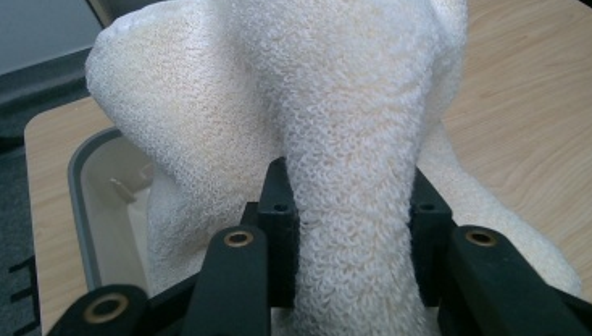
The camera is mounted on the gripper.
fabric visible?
yes
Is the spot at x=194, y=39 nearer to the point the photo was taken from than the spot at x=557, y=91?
yes
